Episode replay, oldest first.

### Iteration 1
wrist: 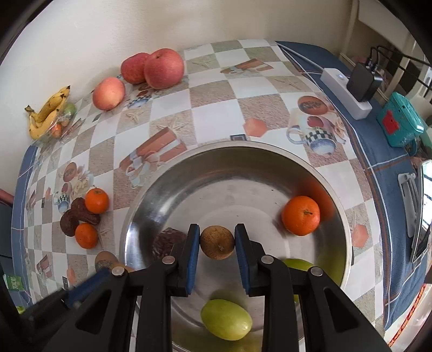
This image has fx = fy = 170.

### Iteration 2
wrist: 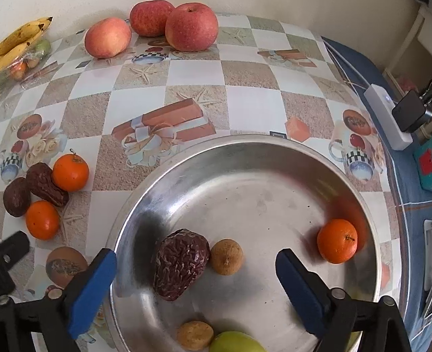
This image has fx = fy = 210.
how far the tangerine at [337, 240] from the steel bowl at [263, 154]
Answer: Best guess: 9.2 cm.
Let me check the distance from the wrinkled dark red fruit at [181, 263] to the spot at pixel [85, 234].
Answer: Around 9.3 cm.
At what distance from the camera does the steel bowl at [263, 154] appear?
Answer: 16.4 cm from the camera.
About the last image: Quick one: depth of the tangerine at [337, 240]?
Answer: I'd estimate 13.6 cm.
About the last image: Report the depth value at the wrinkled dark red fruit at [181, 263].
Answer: 12.0 cm or so.
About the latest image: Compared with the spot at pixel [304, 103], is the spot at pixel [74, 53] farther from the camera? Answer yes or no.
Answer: Yes
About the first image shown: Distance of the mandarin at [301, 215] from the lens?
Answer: Looks like 12.9 cm.
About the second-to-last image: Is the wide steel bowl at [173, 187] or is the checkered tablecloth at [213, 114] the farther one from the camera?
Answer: The more distant is the checkered tablecloth.
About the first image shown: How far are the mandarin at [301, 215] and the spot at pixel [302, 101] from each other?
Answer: Estimated: 16.5 cm.
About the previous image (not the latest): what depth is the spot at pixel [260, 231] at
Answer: The depth is 15.8 cm.
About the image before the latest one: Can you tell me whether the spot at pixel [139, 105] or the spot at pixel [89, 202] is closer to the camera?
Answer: The spot at pixel [89, 202] is nearer.
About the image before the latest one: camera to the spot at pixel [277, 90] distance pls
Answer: It's about 20.1 cm away.
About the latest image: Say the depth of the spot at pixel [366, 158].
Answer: Around 19.9 cm.
